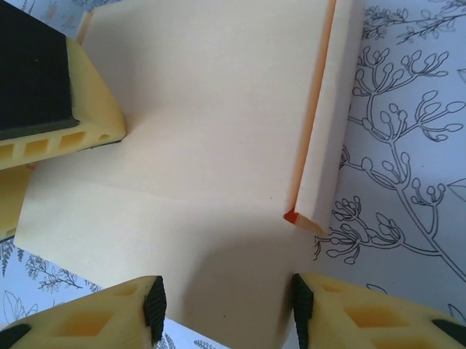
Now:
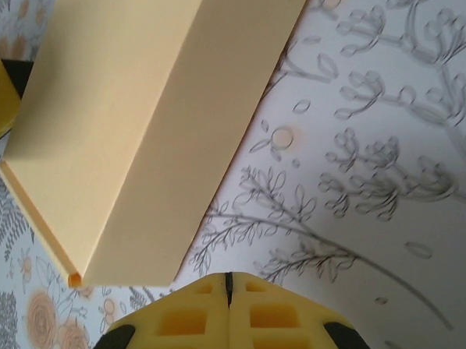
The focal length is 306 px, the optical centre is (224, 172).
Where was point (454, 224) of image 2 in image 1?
[403, 269]
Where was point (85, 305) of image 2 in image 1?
hidden
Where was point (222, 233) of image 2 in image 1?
hidden
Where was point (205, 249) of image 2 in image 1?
hidden
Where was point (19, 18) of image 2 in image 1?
hidden
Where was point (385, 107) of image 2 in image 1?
[351, 171]
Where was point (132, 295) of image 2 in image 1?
hidden
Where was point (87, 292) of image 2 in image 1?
hidden
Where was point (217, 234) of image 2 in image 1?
hidden
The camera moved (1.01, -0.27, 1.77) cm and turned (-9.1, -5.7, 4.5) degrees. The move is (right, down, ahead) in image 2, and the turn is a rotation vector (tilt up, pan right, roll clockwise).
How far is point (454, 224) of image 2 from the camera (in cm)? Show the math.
In image 1: (403, 269)
Lens distortion: small
Corrected for the turn = (403, 269) rotated by (9.1, 5.7, -4.5) degrees = (445, 207)
Parallax in y = 207 - 224 = -17 px
Pixels from centre = 207 - 172 = 35 px
Depth = (focal length * move down - pixels from centre * move ahead) / parallax = (306 * (-0.27) - 35 * 1.77) / (-17) = (-82.62 - 61.95) / (-17) = -144.57 / (-17) = 8.5 cm
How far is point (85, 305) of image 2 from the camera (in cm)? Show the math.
In image 1: hidden, so can't triangulate
Depth by eye ≈ 17.7 cm
